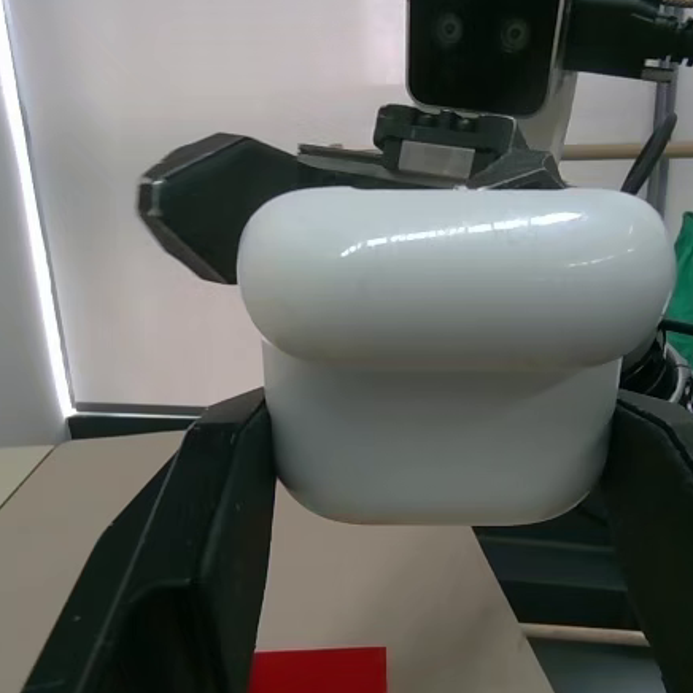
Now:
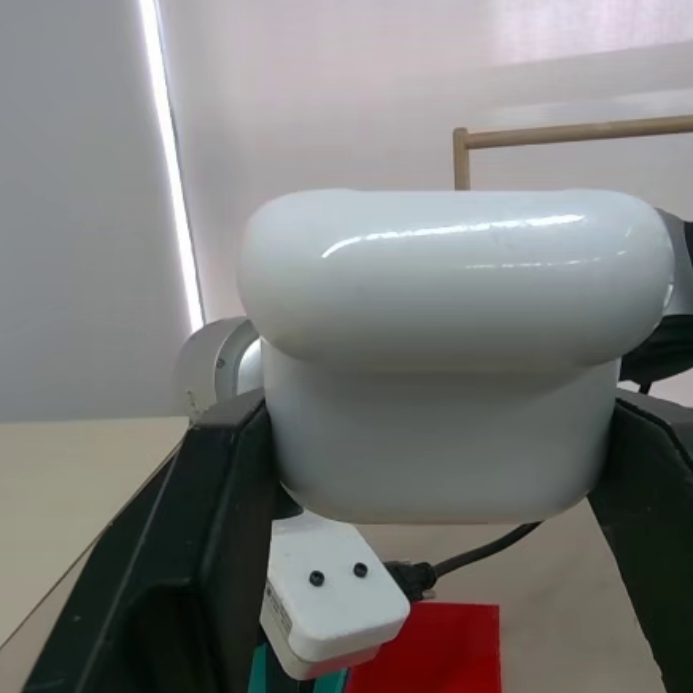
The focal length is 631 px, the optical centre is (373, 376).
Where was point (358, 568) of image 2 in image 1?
hidden
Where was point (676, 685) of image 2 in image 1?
on the gripper
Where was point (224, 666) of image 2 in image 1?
on the gripper
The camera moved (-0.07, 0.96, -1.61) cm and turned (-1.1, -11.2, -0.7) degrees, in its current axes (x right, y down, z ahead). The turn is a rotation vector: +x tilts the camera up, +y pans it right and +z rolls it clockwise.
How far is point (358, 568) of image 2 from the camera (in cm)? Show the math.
In image 1: hidden, so can't triangulate
Estimated depth ≈ 22.1 cm
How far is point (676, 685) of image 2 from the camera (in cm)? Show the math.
In image 1: it moves with the camera, so can't triangulate
Estimated depth ≈ 7.2 cm
